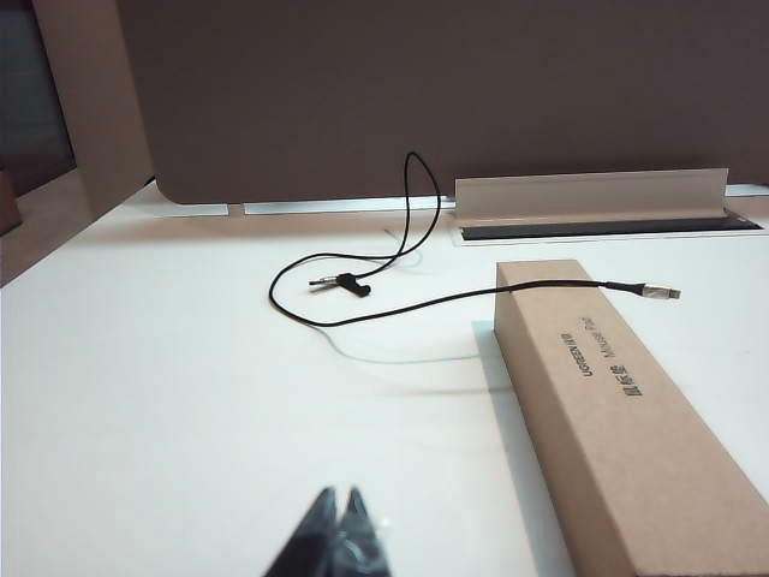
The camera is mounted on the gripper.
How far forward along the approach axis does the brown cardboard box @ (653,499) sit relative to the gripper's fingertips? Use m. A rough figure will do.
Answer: 0.09 m.
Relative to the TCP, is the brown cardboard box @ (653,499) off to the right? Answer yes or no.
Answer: Yes.
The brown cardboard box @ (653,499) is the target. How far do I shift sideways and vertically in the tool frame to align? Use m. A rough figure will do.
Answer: Right 0.11 m; down 0.10 m.
